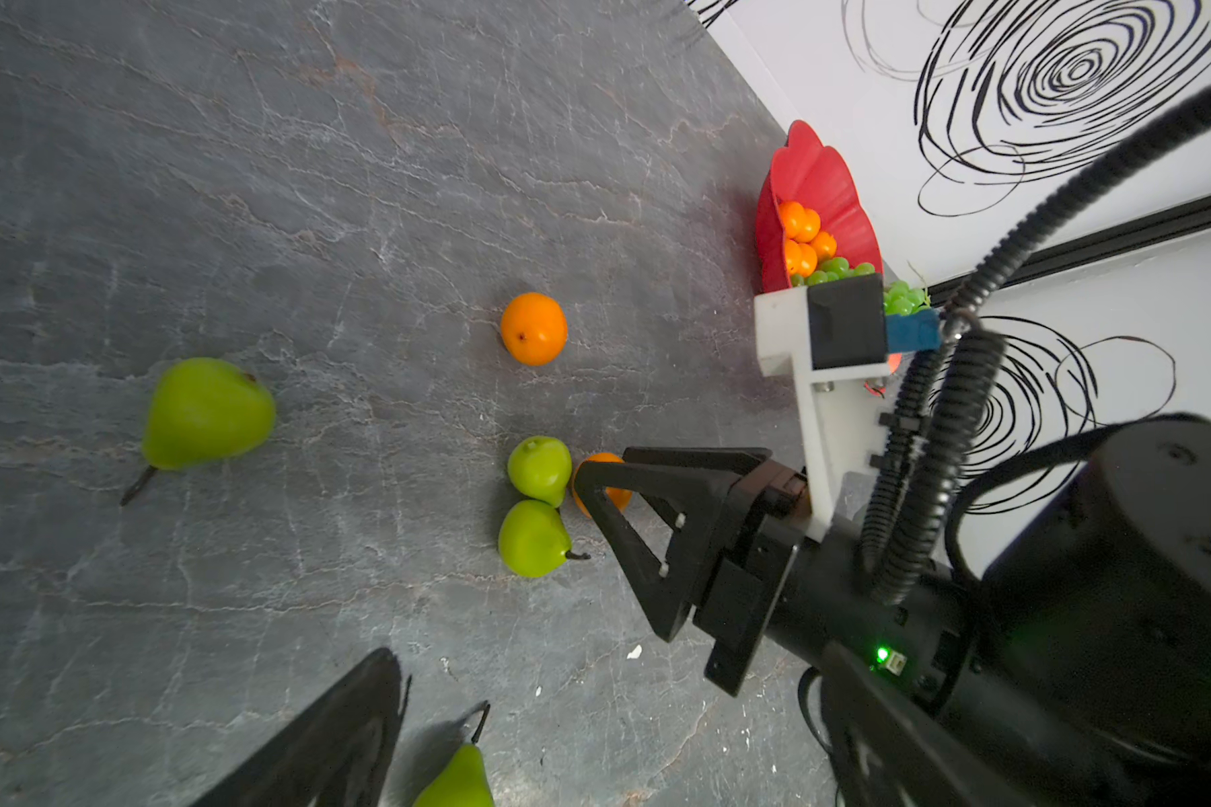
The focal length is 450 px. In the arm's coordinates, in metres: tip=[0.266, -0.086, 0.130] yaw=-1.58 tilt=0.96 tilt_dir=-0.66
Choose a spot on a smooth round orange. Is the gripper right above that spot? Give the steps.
Smooth round orange: at (533, 323)
Where the gripper would land: (406, 602)
Error right in the picture ≈ 0.037 m
Error up in the picture ≈ 0.116 m
Picture right, in the arm's axes = (cos(yaw), sin(yaw)) = (cos(-1.58), sin(-1.58)) = (-0.009, -1.000)
Picture up, in the arm's axes = (-sin(yaw), cos(yaw)) = (1.000, -0.009)
Move = error right × picture right + error up × picture up = 0.037 × (-0.009, -1.000) + 0.116 × (1.000, -0.009) = (0.116, -0.038) m
New position = tip + move = (0.266, -0.086) + (0.116, -0.038) = (0.382, -0.124) m
Length of the move = √(0.116² + (-0.038)²) = 0.122 m
Lined up (within 0.02 m)? 0.122 ≥ 0.02, so no
